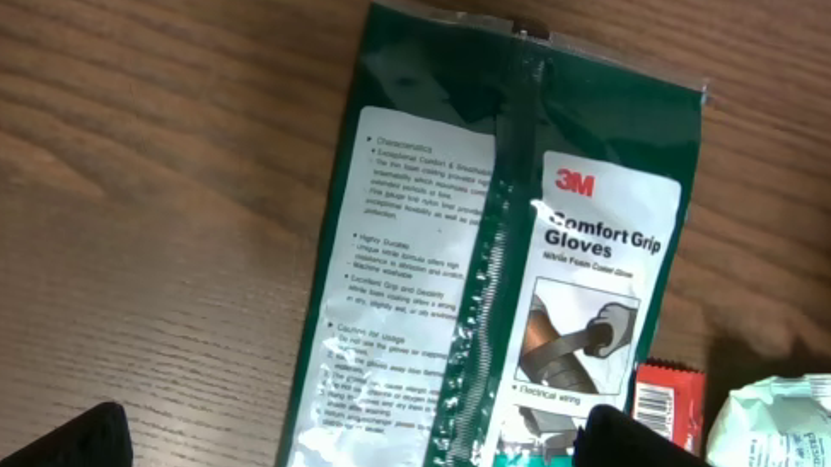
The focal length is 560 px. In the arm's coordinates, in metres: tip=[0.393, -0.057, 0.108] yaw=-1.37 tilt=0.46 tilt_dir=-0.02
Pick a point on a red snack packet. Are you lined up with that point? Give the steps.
Red snack packet: at (666, 409)
Spot straight below the gripper: (317, 327)
Error right in the picture ≈ 0.137 m
Error up in the picture ≈ -0.034 m
Picture right, in the arm's axes = (cos(yaw), sin(yaw)) = (cos(-1.37), sin(-1.37)) = (0.199, -0.980)
Picture up, in the arm's axes = (-sin(yaw), cos(yaw)) = (0.980, 0.199)
Move = error right × picture right + error up × picture up = 0.137 × (0.199, -0.980) + (-0.034) × (0.980, 0.199) = (-0.006, -0.141) m
Goal = tip + move = (0.393, -0.057) + (-0.006, -0.141) = (0.387, -0.198) m
Distance to move = √((-0.006)² + (-0.141)²) = 0.141 m
Lined up (within 0.02 m)? 0.141 ≥ 0.02, so no
